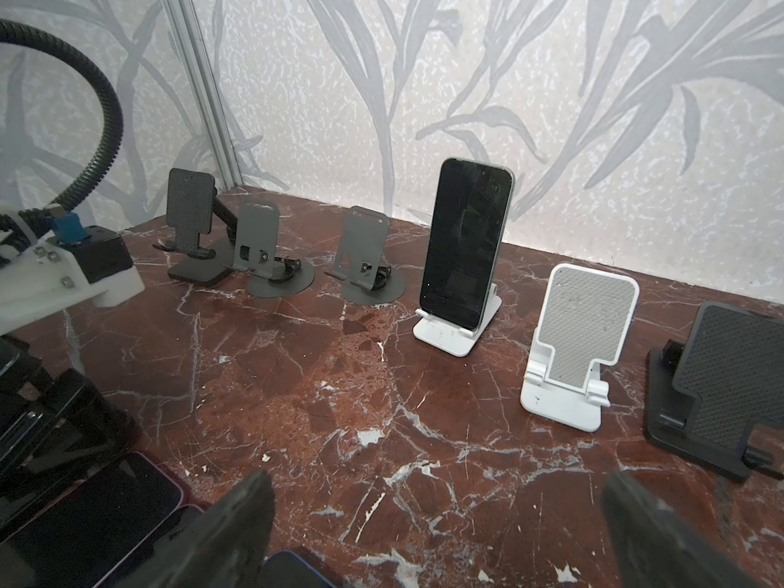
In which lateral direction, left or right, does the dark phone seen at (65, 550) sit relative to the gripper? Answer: Left
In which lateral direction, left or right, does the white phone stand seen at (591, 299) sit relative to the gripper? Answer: Right
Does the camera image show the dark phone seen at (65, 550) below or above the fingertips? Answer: Below
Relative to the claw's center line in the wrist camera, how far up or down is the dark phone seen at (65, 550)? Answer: 13.0 centimeters down
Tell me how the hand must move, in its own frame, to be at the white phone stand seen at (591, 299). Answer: 12.3 centimeters right; 3.3 centimeters down; 17.6 centimeters forward
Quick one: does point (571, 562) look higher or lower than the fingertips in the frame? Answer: Lower
